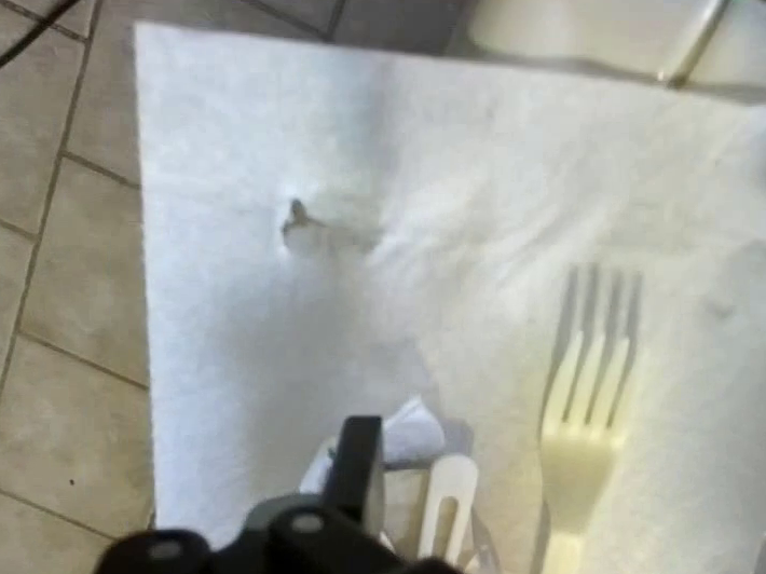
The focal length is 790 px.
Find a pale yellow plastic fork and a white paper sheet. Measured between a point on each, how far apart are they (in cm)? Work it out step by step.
Pale yellow plastic fork: pixel (577, 468), depth: about 23.1 cm
White paper sheet: pixel (222, 325), depth: about 21.2 cm
Gap across the image: about 10.7 cm
Depth gap = 23.1 - 21.2 = 1.9 cm
Total distance = sqrt(gap across the image^2 + depth gap^2) = sqrt(10.7^2 + 1.9^2) = 10.9 cm
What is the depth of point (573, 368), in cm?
22.0
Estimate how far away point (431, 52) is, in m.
1.09
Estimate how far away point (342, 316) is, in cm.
21.5
